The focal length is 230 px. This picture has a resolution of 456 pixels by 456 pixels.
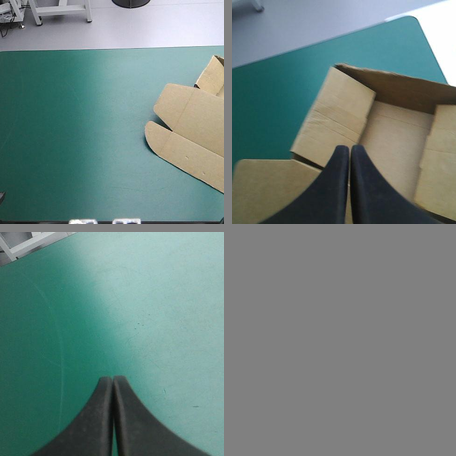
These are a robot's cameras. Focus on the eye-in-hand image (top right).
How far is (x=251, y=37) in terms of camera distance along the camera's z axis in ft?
6.653

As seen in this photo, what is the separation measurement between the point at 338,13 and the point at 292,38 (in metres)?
0.429

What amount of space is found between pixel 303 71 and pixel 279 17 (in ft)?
5.483

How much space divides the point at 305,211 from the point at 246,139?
55.6cm

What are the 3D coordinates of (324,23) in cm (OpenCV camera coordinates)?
(-16.2, -72.3, 186.1)

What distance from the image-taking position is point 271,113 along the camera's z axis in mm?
587

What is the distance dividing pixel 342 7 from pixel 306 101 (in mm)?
1563

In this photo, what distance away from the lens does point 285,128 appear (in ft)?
1.825

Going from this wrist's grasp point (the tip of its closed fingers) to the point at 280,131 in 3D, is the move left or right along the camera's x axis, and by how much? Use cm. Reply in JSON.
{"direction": "left", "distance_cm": 15.3}

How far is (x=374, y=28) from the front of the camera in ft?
2.026

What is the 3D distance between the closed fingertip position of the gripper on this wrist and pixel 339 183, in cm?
4.1

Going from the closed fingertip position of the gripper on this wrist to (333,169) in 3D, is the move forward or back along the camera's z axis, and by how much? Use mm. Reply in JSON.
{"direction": "back", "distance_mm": 30}

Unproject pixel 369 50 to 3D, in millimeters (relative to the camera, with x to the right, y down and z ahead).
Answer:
(66, -159, 588)

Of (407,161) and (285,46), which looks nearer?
(407,161)

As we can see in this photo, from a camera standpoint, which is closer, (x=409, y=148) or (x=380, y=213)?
(x=380, y=213)

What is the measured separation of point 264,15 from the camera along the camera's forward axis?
2116mm

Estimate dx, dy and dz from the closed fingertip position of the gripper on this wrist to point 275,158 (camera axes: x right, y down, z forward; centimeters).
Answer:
(-15.8, 7.9, 40.5)

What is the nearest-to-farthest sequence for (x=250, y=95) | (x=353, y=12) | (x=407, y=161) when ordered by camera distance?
(x=407, y=161)
(x=250, y=95)
(x=353, y=12)

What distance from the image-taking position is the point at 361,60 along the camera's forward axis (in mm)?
580

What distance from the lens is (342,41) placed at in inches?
24.75

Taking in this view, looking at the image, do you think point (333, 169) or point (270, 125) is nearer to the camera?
point (333, 169)

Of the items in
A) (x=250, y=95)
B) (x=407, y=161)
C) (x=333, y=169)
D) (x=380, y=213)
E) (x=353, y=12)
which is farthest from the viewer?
(x=353, y=12)

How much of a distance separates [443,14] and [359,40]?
284mm

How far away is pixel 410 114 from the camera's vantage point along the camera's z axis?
483 mm

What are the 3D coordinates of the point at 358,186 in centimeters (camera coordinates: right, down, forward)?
(0.5, 2.6, 8.4)

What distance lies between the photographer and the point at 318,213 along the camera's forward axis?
0.065 meters

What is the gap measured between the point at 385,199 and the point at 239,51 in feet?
7.201
